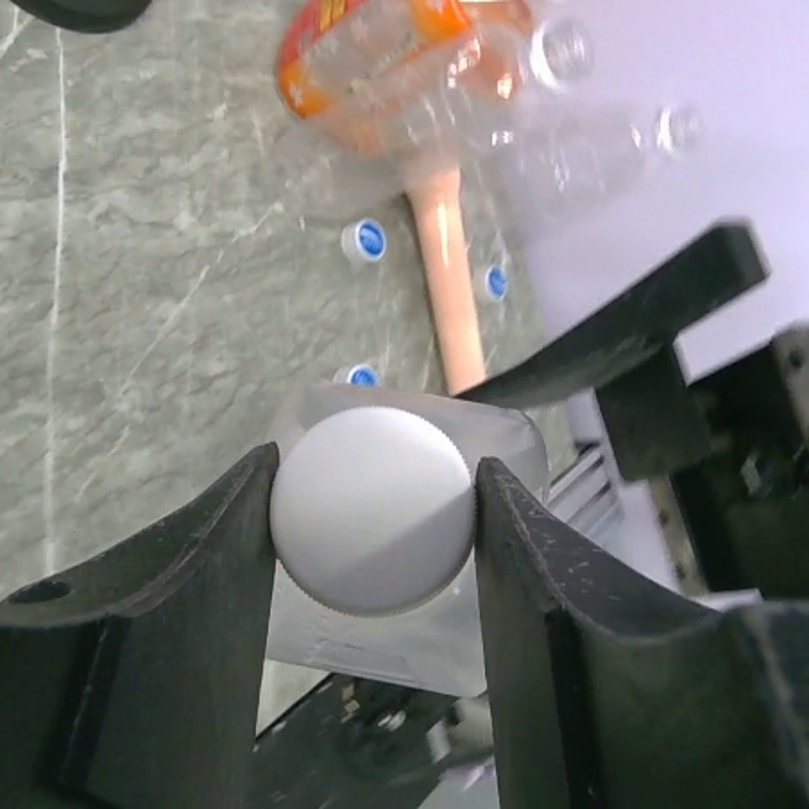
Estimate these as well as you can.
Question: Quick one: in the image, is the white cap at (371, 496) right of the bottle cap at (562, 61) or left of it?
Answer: left

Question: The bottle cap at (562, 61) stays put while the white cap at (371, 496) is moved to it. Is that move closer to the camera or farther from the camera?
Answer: farther

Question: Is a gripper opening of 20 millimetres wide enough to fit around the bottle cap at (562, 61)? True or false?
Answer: false

